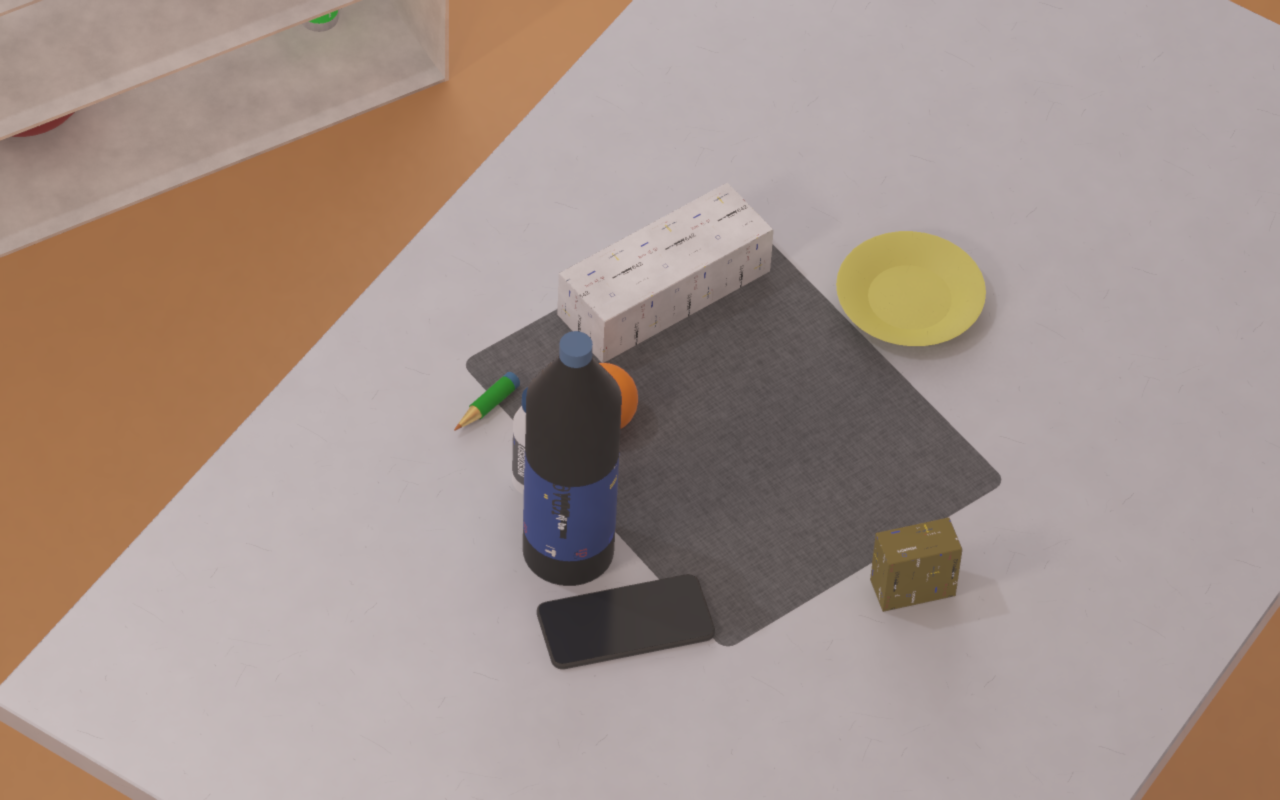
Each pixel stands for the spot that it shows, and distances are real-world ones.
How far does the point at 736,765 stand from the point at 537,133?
0.800 metres

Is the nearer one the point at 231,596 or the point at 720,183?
the point at 231,596

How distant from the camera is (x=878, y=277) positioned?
184.38 inches

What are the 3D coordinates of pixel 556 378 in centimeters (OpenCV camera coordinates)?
(-7.6, -2.0, 424.0)

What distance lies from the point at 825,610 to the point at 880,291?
398 millimetres

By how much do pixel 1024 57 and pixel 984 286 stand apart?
0.335m

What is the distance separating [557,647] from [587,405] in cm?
26.7

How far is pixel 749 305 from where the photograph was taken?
15.289ft

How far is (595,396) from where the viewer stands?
424.7cm

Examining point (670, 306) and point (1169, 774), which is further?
point (1169, 774)

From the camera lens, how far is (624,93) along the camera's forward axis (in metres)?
4.832

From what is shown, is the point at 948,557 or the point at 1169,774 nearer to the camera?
the point at 948,557

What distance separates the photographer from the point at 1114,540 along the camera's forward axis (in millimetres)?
4494

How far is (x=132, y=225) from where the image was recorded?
18.772ft

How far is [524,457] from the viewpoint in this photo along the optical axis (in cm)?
445.7

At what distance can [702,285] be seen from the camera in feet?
15.173

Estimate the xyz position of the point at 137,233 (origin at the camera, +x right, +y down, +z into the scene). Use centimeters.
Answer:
(-61.5, -20.4, 571.4)
